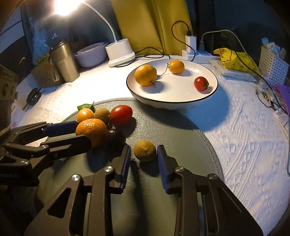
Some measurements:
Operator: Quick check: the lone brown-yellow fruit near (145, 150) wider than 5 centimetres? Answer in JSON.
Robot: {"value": false}
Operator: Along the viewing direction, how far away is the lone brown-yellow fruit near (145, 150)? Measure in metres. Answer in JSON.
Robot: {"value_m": 0.11}
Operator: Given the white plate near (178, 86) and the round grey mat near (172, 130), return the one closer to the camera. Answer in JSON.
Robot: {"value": "round grey mat"}
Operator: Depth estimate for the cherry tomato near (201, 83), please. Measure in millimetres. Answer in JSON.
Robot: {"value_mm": 169}
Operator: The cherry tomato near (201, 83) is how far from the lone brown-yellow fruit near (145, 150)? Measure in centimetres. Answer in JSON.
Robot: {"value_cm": 15}
